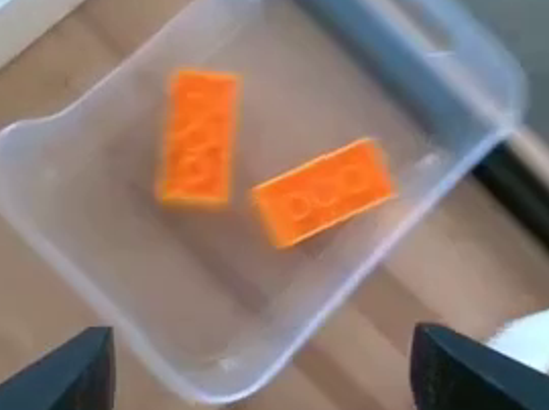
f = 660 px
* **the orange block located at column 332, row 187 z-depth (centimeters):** 32.3
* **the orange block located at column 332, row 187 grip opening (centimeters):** 3.3
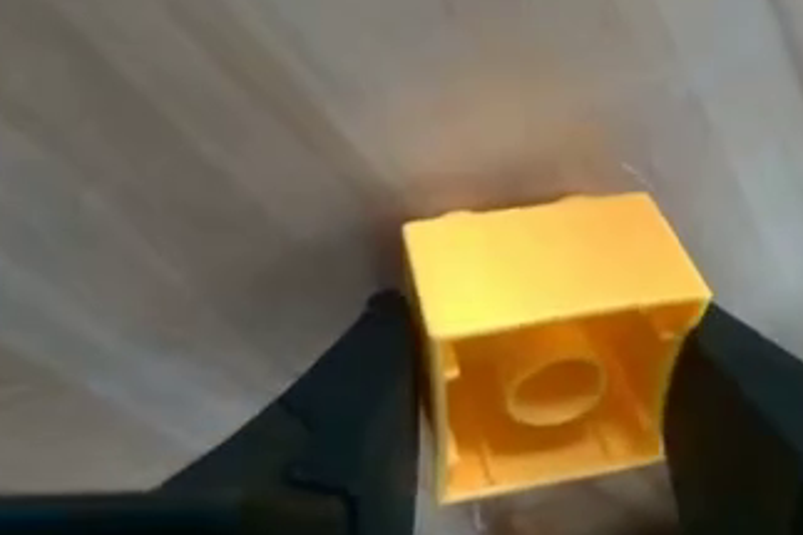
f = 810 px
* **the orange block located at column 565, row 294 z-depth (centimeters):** 9.0
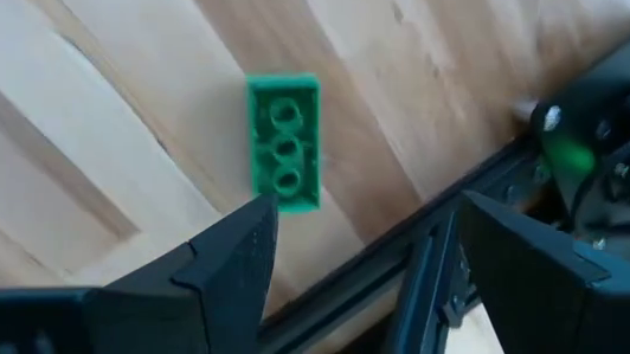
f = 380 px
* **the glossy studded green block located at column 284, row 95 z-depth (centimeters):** 17.8
